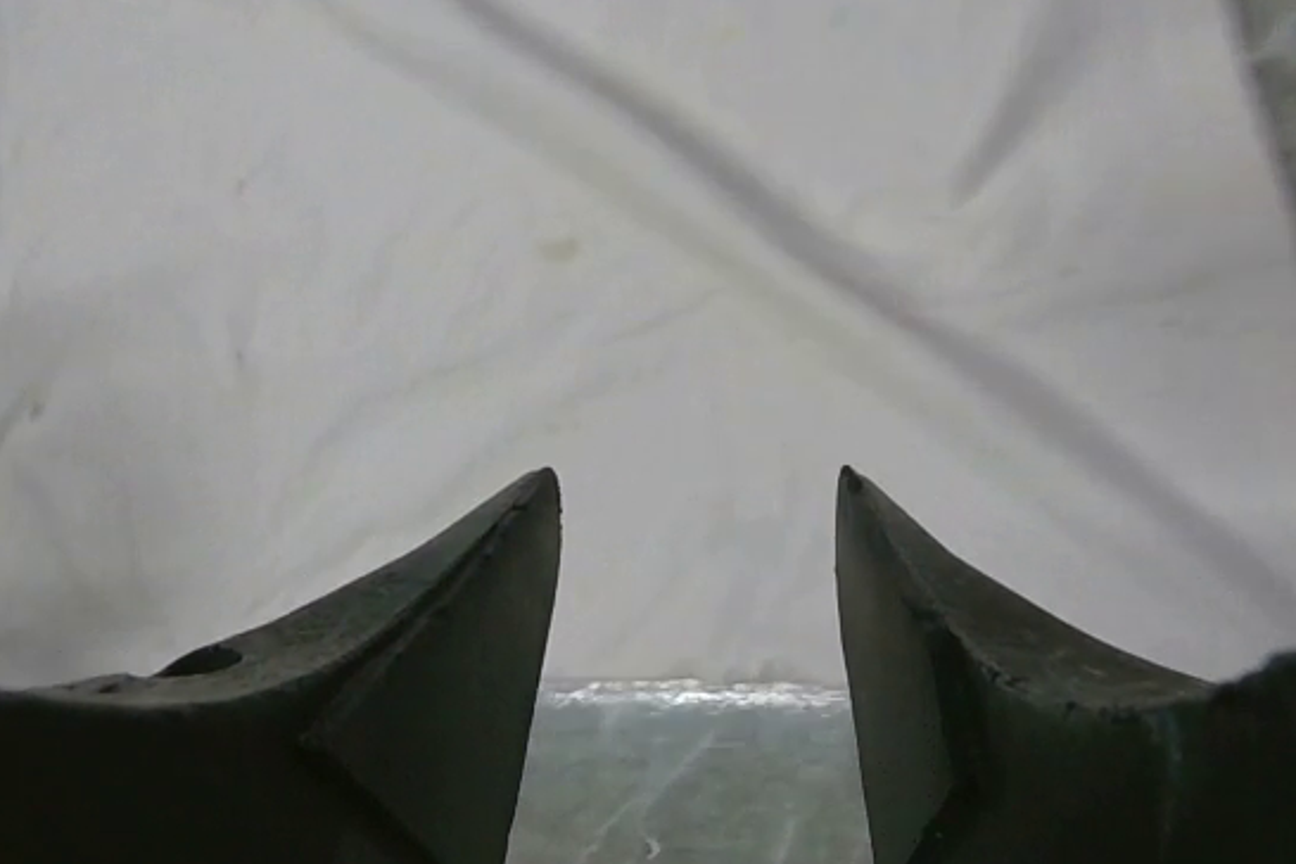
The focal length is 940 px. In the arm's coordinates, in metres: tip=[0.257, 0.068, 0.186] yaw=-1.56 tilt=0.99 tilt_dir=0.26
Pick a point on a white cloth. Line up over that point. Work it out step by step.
White cloth: at (699, 162)
Spot straight below the gripper: (905, 470)
Error right in the image ~ -0.075 m
Error up in the image ~ 0.114 m
Image right, in the arm's axes = (cos(yaw), sin(yaw)) = (cos(-1.56), sin(-1.56)) = (0.011, -1.000)
Image up, in the arm's axes = (-sin(yaw), cos(yaw)) = (1.000, 0.011)
Move = error right * image right + error up * image up = -0.075 * (0.011, -1.000) + 0.114 * (1.000, 0.011) = (0.113, 0.076) m
Target = tip + move = (0.257, 0.068) + (0.113, 0.076) = (0.370, 0.144) m
Distance to move = sqrt(0.113**2 + 0.076**2) = 0.136 m
Lined up before the move (within 0.02 m)? 0.136 >= 0.02, so no
